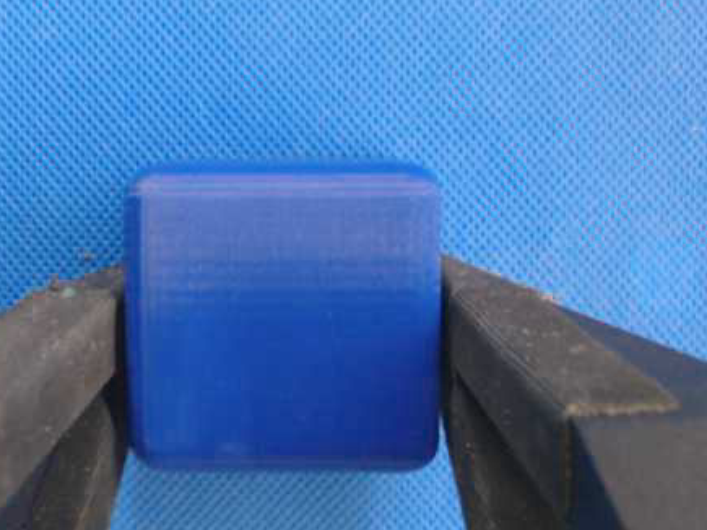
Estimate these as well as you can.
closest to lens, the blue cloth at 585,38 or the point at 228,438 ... point at 228,438
